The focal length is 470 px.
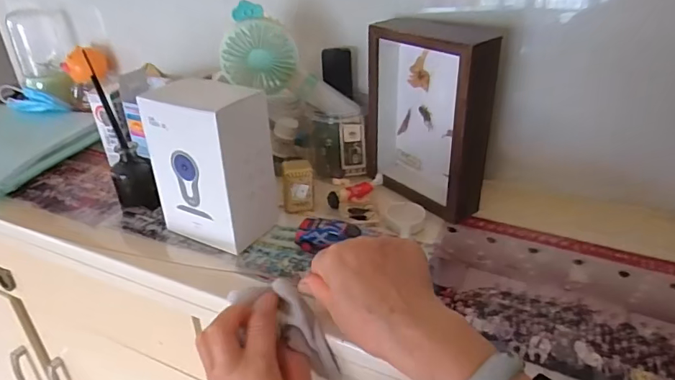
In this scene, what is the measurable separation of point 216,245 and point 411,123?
0.264 m

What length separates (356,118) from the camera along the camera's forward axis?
57.6cm

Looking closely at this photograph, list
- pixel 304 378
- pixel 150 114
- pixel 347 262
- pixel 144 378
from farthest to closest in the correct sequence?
pixel 144 378 → pixel 150 114 → pixel 304 378 → pixel 347 262

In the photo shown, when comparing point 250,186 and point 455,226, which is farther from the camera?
point 455,226

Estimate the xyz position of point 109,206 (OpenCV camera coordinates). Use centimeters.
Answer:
(-27.6, 2.0, 56.6)

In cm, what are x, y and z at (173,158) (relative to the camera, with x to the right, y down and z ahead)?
(-15.8, -3.0, 45.1)

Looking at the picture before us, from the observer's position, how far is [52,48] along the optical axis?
81.1 centimetres

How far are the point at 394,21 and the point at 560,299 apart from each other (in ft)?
1.102

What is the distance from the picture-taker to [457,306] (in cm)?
40.4

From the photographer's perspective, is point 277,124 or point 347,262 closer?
point 347,262

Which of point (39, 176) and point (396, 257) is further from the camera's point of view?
point (39, 176)

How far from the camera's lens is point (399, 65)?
21.65 inches

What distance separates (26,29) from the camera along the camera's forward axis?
2.546ft

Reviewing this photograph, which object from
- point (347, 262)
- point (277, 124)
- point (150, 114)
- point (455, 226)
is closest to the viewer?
point (347, 262)

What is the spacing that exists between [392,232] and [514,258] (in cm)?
12.1

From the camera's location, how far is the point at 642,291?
41.4 centimetres

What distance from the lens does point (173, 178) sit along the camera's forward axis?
18.38 inches

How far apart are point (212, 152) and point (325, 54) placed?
23.6 cm

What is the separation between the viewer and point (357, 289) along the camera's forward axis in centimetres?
31.5

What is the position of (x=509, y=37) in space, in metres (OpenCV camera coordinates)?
(0.189, -0.167, 0.514)

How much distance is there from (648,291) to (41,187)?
2.287 feet

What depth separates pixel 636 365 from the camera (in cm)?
34.5

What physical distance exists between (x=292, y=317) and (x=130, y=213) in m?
0.279
